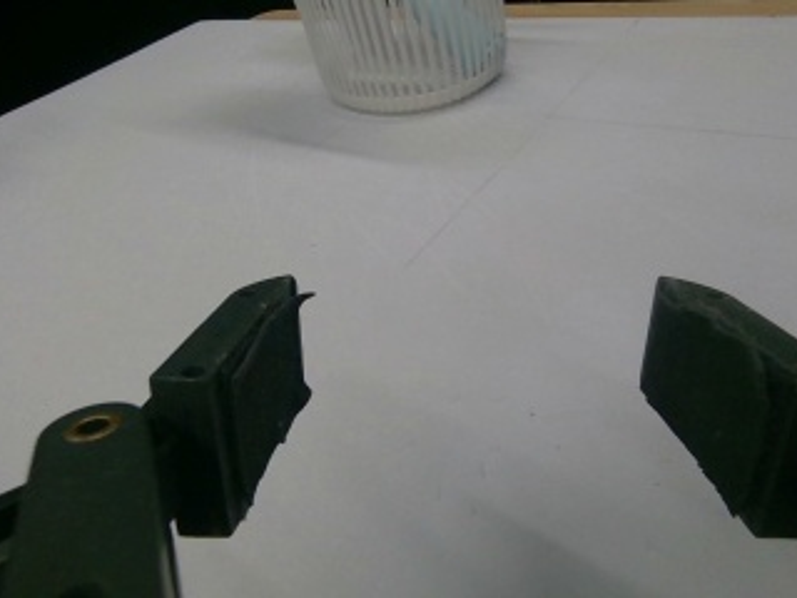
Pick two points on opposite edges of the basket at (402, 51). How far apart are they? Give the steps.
Actual span ≈ 11.6 cm
Opposite edges: (315, 57), (504, 57)
Span in pixels = 504 - 315 = 189 px
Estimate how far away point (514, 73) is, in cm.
34.1
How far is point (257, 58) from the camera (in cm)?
47.3
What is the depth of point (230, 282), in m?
0.233
